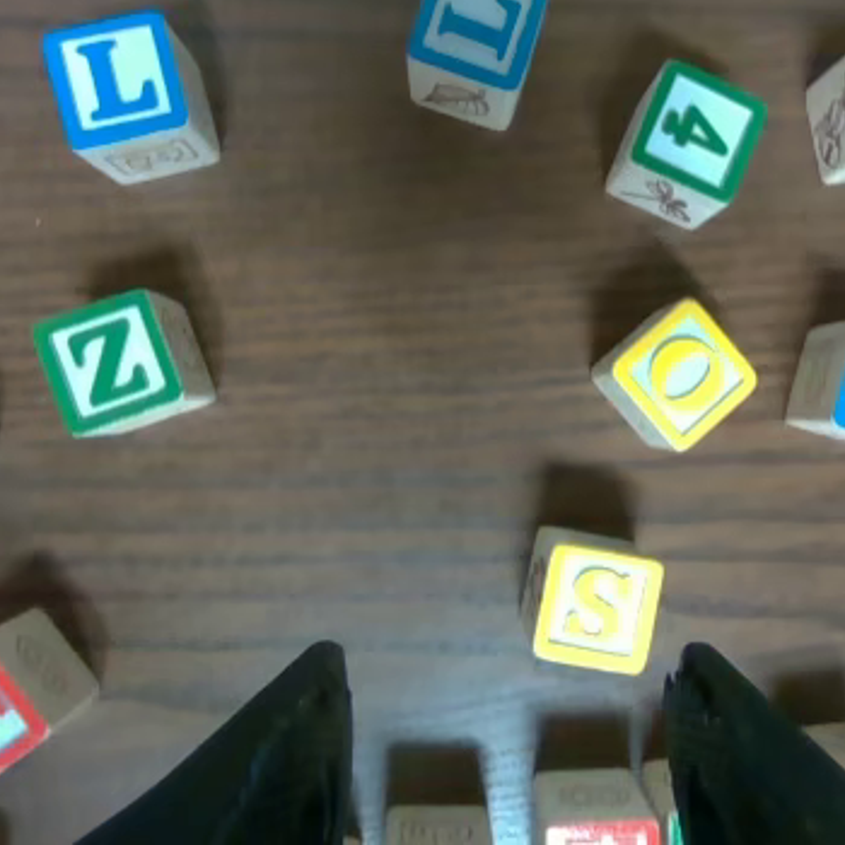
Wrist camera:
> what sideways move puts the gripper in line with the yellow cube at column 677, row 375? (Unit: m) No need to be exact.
0.05 right
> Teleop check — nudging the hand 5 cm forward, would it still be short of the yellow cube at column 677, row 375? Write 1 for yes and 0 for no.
1
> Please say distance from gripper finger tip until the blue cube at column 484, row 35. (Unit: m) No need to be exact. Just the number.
0.17
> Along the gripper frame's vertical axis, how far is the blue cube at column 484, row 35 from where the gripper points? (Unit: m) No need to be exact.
0.07 up
